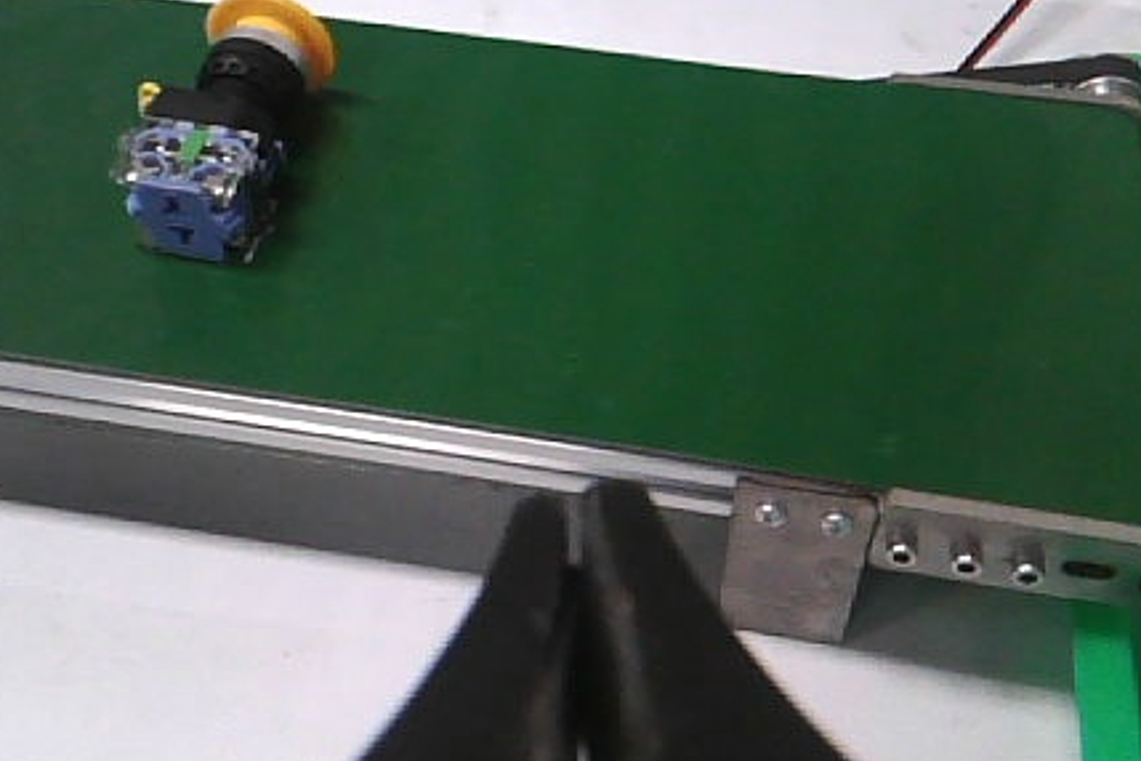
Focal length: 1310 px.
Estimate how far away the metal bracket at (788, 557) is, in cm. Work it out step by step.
Actual size ~ 3.3 cm
Edges: (726, 548), (860, 569)
Size in pixels = sqrt((860 - 726)**2 + (569 - 548)**2) = 136 px
Depth = focal length * actual size / size in pixels = 1310 * 3.3 / 136 = 31.8 cm
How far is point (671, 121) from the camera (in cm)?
39.2
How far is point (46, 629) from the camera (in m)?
0.354
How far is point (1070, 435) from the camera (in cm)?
31.5
